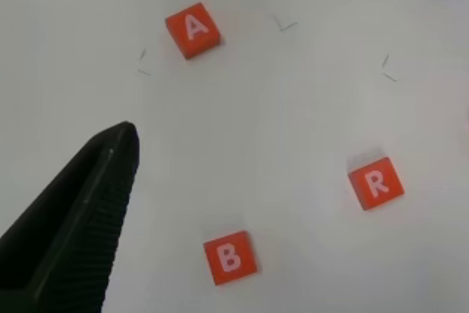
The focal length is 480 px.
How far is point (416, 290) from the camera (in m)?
0.347
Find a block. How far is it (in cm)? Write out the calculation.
Location: (195, 33)
Edge pixels: (184, 11), (204, 51)
Span in the image = sqrt((204 - 184)**2 + (51 - 11)**2) = 45 px
True span ~ 3.2 cm
Depth = focal length * true span / span in the image = 480 * 3.2 / 45 = 34.1 cm
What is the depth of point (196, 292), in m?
0.326
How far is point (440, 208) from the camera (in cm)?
36.0
